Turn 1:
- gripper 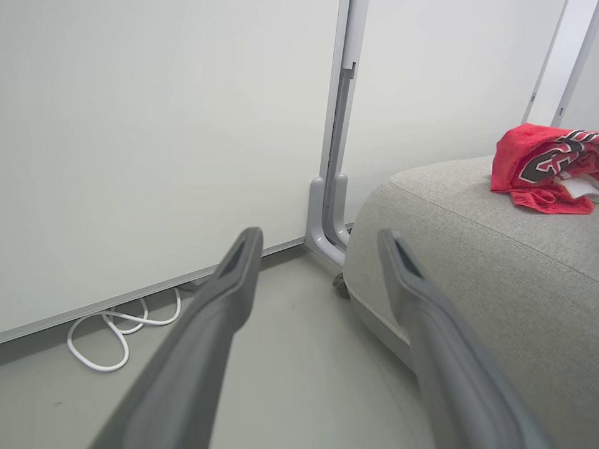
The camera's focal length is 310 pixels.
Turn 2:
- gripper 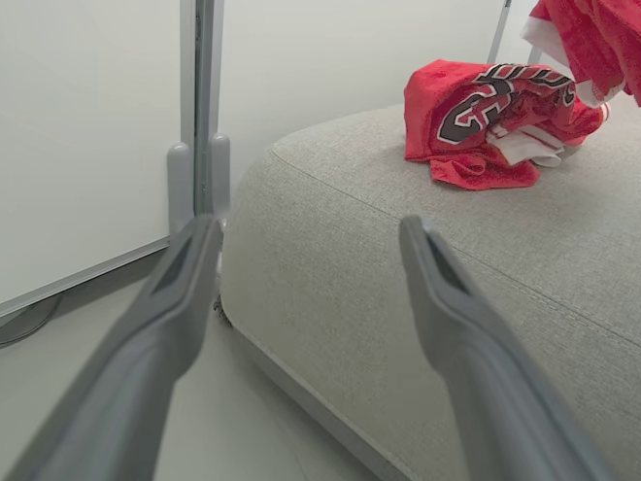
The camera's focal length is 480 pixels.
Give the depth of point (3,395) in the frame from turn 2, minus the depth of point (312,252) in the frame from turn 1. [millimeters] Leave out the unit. -275
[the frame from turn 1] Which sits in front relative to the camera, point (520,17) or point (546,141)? point (546,141)
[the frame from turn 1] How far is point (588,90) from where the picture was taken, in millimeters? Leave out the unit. 995
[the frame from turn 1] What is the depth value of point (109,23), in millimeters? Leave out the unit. 398
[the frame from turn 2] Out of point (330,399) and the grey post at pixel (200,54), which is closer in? point (330,399)
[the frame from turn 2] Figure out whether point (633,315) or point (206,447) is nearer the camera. point (633,315)
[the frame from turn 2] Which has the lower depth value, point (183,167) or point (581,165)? point (581,165)
